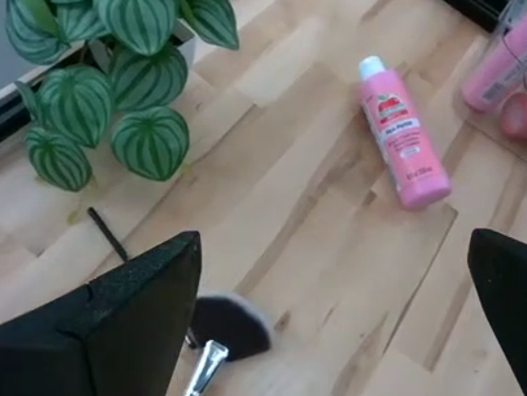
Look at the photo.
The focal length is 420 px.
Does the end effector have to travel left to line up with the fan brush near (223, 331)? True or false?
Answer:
True
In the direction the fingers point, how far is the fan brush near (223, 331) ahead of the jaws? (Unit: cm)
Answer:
16.1 cm
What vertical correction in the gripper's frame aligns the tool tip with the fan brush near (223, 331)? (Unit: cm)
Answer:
Down by 16.5 cm
